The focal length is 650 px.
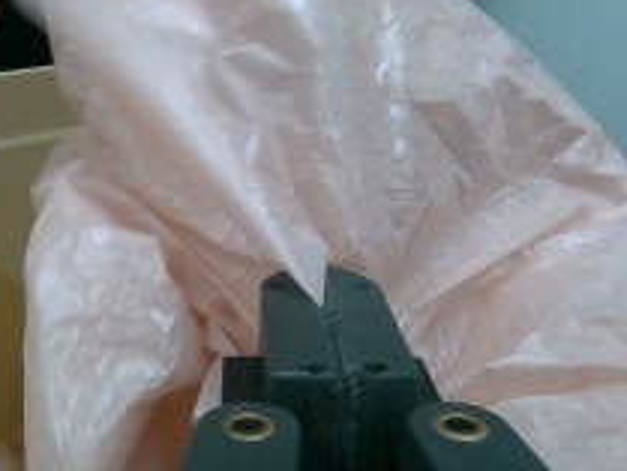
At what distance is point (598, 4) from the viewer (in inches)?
57.45

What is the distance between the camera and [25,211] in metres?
0.215

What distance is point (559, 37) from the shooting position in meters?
1.550

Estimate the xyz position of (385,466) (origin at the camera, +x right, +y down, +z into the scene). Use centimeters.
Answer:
(0.9, 2.9, 8.0)

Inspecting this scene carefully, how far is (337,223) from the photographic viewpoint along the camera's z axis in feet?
0.418

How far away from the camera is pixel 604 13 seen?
1.452 meters

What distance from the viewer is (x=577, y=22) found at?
59.31 inches

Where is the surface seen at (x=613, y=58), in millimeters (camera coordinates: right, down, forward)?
(630, -372, 1466)

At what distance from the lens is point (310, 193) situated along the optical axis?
12.6cm

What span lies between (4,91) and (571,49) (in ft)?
5.068

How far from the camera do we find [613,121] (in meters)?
1.500
